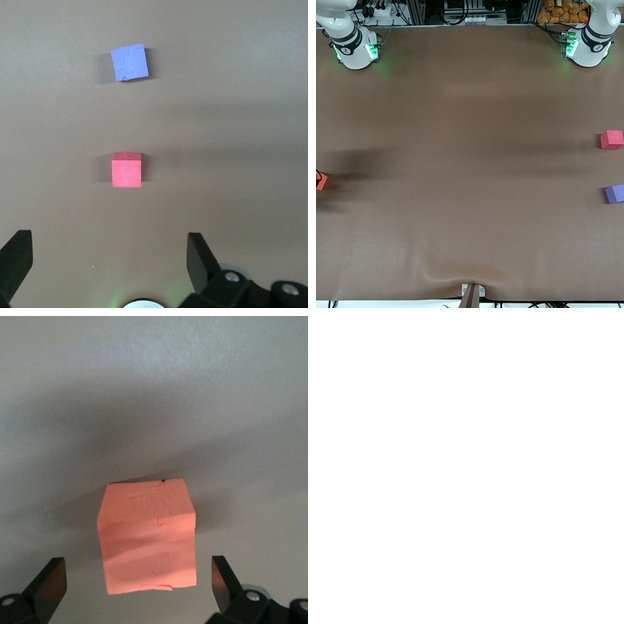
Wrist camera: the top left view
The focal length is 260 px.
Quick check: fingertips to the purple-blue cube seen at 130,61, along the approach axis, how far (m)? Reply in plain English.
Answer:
The along-axis distance from the fingertips to the purple-blue cube seen at 130,61 works out to 0.342 metres.
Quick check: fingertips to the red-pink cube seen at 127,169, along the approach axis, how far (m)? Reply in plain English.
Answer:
The along-axis distance from the fingertips to the red-pink cube seen at 127,169 works out to 0.377 metres.
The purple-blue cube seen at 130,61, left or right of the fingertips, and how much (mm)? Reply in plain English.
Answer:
The TCP must translate sideways to align with the purple-blue cube seen at 130,61, by 16 millimetres right.
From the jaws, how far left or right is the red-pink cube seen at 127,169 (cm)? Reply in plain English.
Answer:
For the fingers to line up with the red-pink cube seen at 127,169, the hand should shift 1.2 centimetres right.
